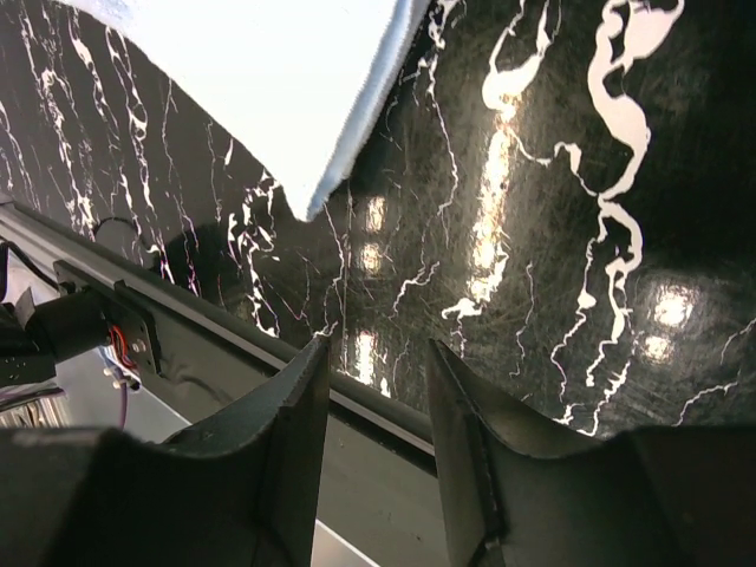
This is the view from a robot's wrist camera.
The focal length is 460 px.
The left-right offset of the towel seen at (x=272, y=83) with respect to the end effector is 5.5 centimetres to the left.
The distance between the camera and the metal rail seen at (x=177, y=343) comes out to 42.9 centimetres.
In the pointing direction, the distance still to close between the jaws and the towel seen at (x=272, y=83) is 15.4 centimetres.
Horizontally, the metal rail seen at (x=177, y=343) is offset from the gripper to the left.
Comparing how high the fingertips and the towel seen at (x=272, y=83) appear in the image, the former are lower.
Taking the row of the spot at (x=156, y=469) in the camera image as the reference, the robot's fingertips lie above it.
